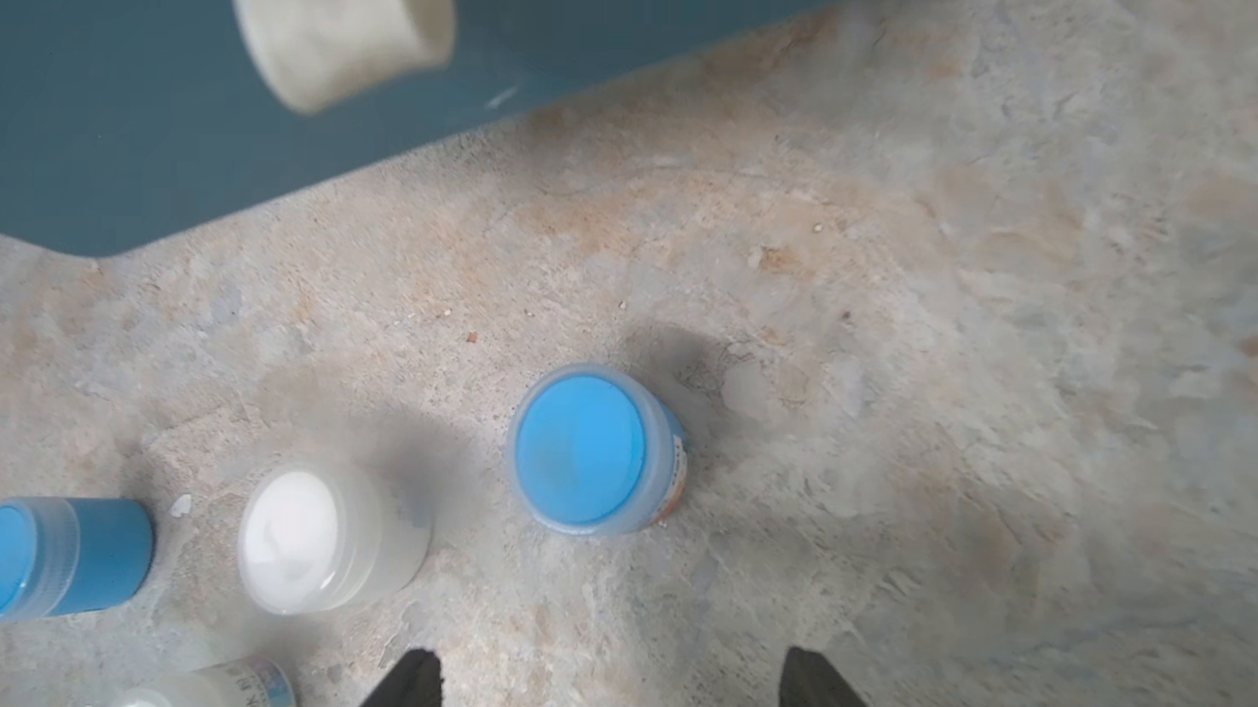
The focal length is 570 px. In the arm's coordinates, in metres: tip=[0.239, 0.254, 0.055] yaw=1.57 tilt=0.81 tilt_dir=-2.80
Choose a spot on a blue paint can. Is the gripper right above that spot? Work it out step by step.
Blue paint can: at (57, 557)
Spot straight below the gripper: (679, 624)
Offset right in the picture ~ -0.182 m
Offset up in the picture ~ 0.009 m
Picture right, in the arm's axes = (cos(yaw), sin(yaw)) = (cos(1.57), sin(1.57)) = (0.001, 1.000)
Picture up, in the arm's axes = (-sin(yaw), cos(yaw)) = (-1.000, 0.001)
Move = offset right * picture right + offset up * picture up = -0.182 * (0.001, 1.000) + 0.009 * (-1.000, 0.001) = (-0.009, -0.182) m
Goal = tip + move = (0.239, 0.254) + (-0.009, -0.182) = (0.230, 0.072) m
Distance to move = sqrt((-0.009)**2 + (-0.182)**2) = 0.182 m
Lined up (within 0.02 m)? 0.182 >= 0.02, so no
